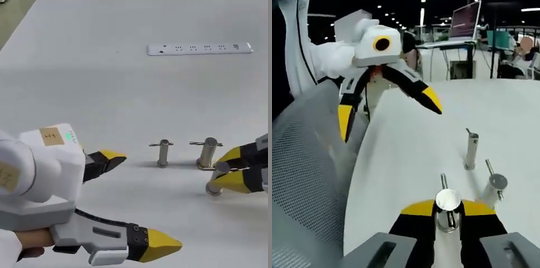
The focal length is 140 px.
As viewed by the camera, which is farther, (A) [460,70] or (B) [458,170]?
(A) [460,70]

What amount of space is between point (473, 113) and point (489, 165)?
0.22 metres

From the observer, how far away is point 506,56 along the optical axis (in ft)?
5.67

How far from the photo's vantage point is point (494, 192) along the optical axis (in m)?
0.10

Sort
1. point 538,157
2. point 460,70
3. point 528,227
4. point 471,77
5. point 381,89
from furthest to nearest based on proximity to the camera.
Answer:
1. point 381,89
2. point 460,70
3. point 471,77
4. point 538,157
5. point 528,227

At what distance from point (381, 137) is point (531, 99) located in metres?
0.50

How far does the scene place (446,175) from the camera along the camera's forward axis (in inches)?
7.65

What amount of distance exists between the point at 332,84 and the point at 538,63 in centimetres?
338.0

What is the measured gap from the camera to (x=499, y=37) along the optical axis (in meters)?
1.17

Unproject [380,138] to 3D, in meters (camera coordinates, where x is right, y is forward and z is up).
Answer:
(-0.058, 0.309, -0.008)

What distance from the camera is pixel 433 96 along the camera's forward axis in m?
0.21

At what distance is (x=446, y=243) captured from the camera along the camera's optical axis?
0.12 metres

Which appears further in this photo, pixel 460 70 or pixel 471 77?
pixel 460 70

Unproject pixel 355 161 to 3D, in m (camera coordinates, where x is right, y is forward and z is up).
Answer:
(-0.111, 0.287, -0.057)

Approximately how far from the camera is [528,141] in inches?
7.86

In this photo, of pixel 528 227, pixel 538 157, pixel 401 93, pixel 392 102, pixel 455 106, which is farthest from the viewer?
pixel 401 93

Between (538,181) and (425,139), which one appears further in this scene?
(425,139)

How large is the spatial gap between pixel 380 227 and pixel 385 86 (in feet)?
11.47

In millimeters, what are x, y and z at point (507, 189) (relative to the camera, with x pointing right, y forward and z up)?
(136, 145, -78)

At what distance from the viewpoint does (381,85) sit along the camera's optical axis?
361.6 cm

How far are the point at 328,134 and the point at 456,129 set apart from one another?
264 millimetres

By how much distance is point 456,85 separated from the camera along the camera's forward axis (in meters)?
0.49

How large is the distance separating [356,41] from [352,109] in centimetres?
11.2
